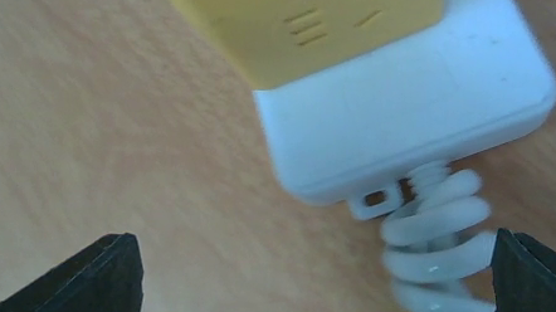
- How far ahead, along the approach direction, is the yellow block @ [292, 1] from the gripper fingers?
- 2.9 cm more.
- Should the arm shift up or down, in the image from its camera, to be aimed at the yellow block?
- Up, toward the yellow block.
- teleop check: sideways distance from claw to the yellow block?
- That's 0.5 cm left.
